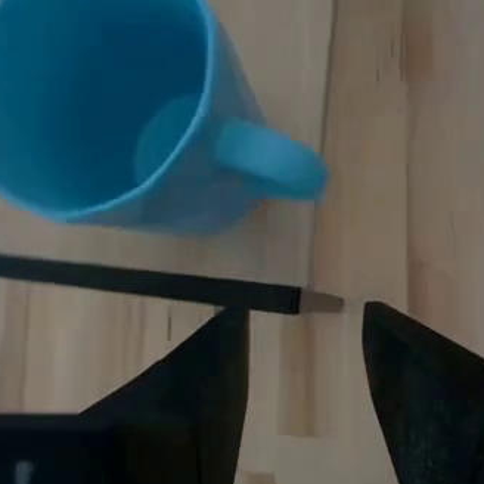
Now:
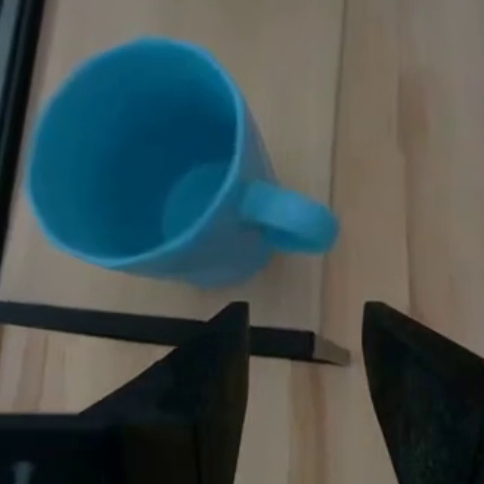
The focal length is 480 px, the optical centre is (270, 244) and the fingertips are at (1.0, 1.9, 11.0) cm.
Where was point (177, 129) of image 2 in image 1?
[145, 57]
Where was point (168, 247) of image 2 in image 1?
[125, 198]
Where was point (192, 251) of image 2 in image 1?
[159, 201]
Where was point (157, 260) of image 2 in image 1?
[114, 212]
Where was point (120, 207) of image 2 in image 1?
[80, 148]
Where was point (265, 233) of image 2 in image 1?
[246, 177]
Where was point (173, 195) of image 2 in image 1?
[146, 135]
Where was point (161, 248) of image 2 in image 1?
[119, 199]
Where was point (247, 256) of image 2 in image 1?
[227, 202]
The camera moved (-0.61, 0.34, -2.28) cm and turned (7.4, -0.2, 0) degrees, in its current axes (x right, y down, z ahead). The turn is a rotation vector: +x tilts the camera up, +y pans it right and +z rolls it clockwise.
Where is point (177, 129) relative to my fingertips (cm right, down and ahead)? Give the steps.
Same point in image 1: (145, 57)
Lens distortion: small
Without the rotation = (145, 57) rotated by (-7.4, 0.2, 0) degrees = (152, 125)
Disparity in x = 152 − 177 = -25 px
Pixels from centre = 152 − 270 = -118 px
Depth = (focal length × move right − pixels from centre × move ahead) / disparity = (480 × (-0.61) − (-118) × (-2.28)) / (-25) = (-292.8 − 269.04) / (-25) = -561.84 / (-25) = 22.5 cm
Right of the camera = (x − centre x) × depth / focal length = (177 − 270) × 22.5 / 480 = -4.4 cm
Down from the camera = (y − centre y) × depth / focal length = (129 − 244) × 22.5 / 480 = -5.4 cm
Offset = (right, down, depth) − fingertips = (-4.4, -5.4, 22.5) − (1.0, 1.9, 11.0) = (-5.4, -7.3, 11.5) cm
If I closed now, would that point be between the fingertips? no
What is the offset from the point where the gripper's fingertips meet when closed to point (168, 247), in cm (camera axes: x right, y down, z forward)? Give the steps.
Same point in image 1: (125, 198)
Lens distortion: small
Without the rotation = (125, 198) rotated by (-7.4, 0.2, 0) degrees = (127, 260)
Disparity in x = 127 − 168 = -41 px
Pixels from centre = 127 − 270 = -143 px
Depth = (focal length × move right − pixels from centre × move ahead) / disparity = (480 × (-0.61) − (-143) × (-2.28)) / (-41) = (-292.8 − 326.04) / (-41) = -618.84 / (-41) = 15.1 cm
Right of the camera = (x − centre x) × depth / focal length = (168 − 270) × 15.1 / 480 = -3.2 cm
Down from the camera = (y − centre y) × depth / focal length = (247 − 244) × 15.1 / 480 = 0.1 cm
Offset = (right, down, depth) − fingertips = (-3.2, 0.1, 15.1) − (1.0, 1.9, 11.0) = (-4.2, -1.8, 4.1) cm
If I closed now, would that point be between the fingertips? no
